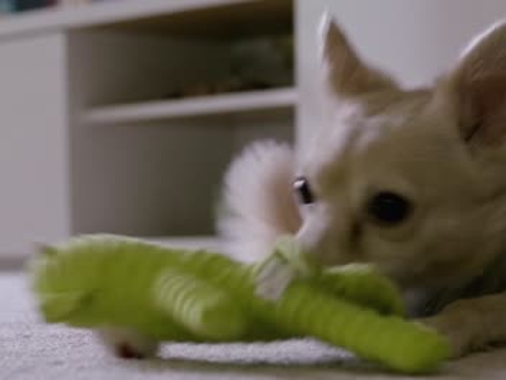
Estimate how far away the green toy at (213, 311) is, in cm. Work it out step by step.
Endpoints: (31, 287), (445, 340)
Physical span ≈ 30.3 cm
Apparent span = √((445 - 31)² + (340 - 287)²) = 417 px
Focal length ≈ 1110 px
Depth = focal length × physical span / apparent span = 1110 × 30.3 / 417 = 80.7 cm
